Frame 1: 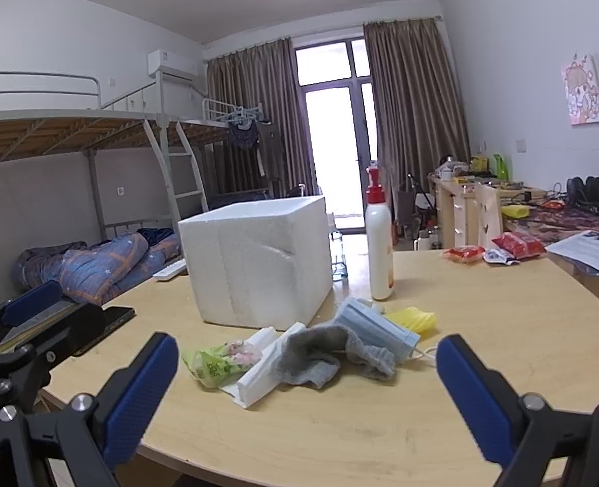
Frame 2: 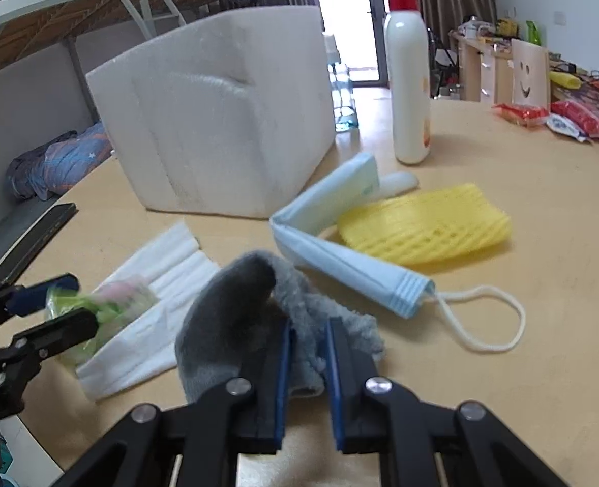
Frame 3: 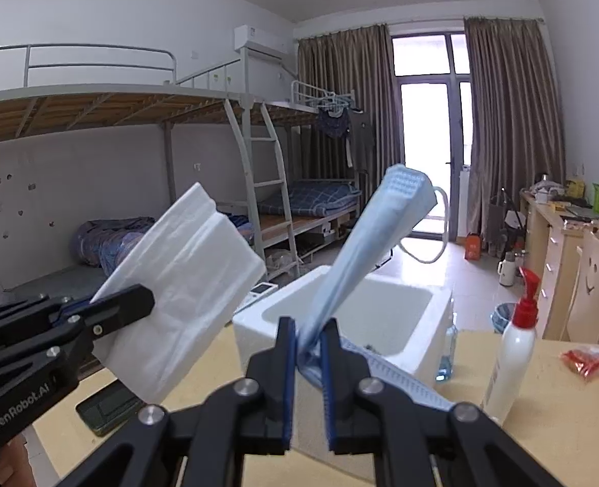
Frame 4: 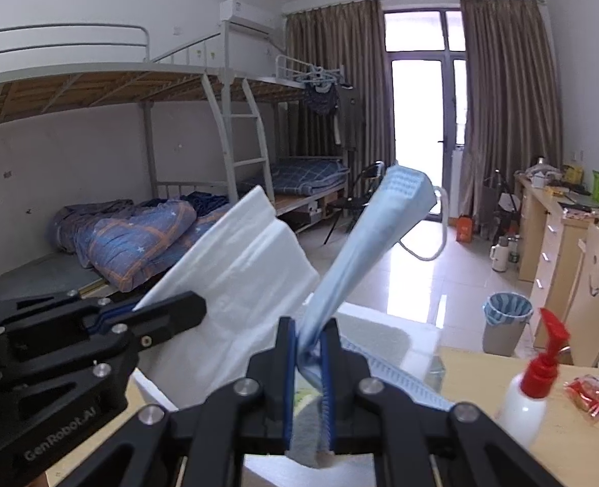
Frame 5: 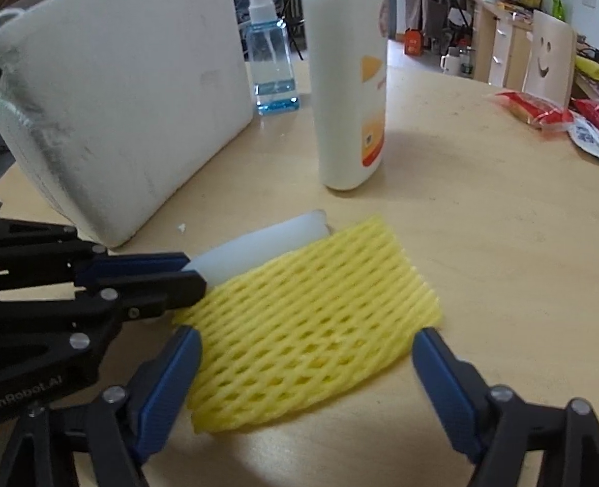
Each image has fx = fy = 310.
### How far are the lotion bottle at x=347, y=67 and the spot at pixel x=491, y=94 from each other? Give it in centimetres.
Around 26.1 centimeters, point to point.

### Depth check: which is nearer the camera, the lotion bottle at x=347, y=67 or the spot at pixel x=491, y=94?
The closer one is the lotion bottle at x=347, y=67.

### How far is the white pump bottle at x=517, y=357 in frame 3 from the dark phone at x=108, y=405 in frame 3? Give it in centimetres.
They're about 50.6 centimeters apart.

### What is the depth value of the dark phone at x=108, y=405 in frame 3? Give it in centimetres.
About 33.4 centimeters.

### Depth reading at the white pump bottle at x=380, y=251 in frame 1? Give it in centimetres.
44.8 centimeters, roughly.

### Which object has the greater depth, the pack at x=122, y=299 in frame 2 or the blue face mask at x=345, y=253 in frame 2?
The pack sits farther back.

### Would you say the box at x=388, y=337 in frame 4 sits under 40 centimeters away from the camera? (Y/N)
Y

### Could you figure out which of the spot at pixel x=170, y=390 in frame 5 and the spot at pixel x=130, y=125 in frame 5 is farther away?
The spot at pixel x=130, y=125 in frame 5 is the more distant one.

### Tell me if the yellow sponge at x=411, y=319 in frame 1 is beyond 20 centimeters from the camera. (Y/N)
Y

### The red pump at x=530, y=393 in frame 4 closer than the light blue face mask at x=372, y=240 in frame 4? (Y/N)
N

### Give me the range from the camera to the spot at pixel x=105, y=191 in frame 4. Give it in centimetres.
Somewhere near 208.8 centimeters.

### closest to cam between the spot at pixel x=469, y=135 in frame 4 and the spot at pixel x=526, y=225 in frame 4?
The spot at pixel x=526, y=225 in frame 4 is closest.

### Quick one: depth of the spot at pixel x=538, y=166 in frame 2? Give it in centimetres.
Around 24.8 centimeters.

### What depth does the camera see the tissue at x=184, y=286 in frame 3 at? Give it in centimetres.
It's roughly 17.4 centimeters from the lens.

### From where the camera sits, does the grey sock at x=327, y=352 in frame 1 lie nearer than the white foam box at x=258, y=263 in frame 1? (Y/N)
Y

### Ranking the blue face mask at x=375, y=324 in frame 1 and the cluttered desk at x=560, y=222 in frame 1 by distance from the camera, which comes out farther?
The cluttered desk is further.

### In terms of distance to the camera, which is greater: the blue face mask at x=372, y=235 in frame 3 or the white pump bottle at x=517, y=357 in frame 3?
The white pump bottle is more distant.

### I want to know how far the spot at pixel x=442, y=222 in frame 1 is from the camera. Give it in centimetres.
It's roughly 250.9 centimeters from the lens.

